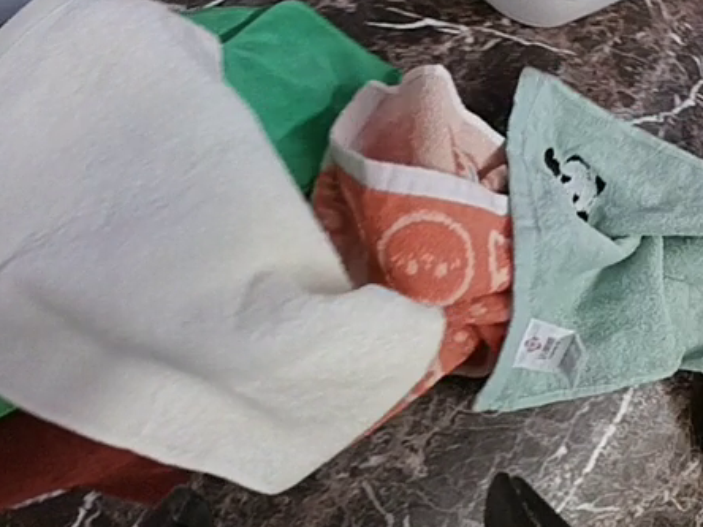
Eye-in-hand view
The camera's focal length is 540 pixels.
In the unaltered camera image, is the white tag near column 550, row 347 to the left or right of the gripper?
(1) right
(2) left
1
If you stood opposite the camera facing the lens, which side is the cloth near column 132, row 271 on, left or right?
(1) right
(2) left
1
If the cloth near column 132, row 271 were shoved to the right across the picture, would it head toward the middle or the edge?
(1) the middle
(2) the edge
1
